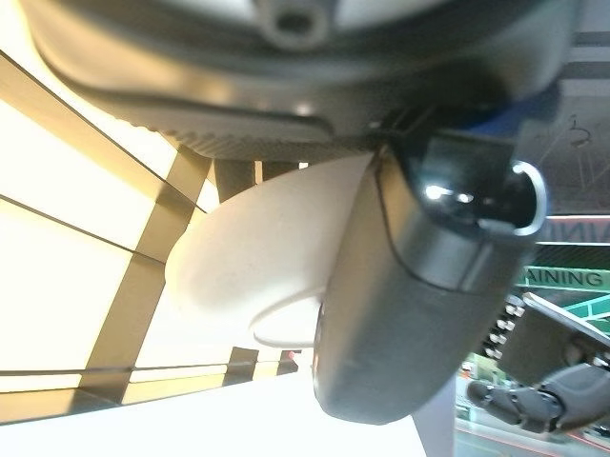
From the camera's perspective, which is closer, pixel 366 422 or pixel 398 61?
pixel 398 61

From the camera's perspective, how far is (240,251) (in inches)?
3.43

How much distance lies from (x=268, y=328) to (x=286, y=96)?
7.8 centimetres

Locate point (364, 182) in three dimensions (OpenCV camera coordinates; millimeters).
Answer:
(9, -12, 59)

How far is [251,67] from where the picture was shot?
60 millimetres

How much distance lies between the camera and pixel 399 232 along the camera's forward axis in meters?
0.04

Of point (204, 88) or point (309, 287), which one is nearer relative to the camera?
point (204, 88)

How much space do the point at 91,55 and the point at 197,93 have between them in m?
0.02

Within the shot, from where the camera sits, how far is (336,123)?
0.218ft

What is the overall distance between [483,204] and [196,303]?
86mm

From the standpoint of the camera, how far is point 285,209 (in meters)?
0.08

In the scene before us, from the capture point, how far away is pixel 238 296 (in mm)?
92

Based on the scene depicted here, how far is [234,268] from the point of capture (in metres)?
0.09

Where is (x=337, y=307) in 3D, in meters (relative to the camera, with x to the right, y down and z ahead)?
(0.005, 0.017, 0.077)

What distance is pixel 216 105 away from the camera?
6.2 centimetres

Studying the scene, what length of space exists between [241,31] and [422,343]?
7.3 centimetres

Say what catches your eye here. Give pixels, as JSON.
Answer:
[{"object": "plate", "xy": [256, 256]}]
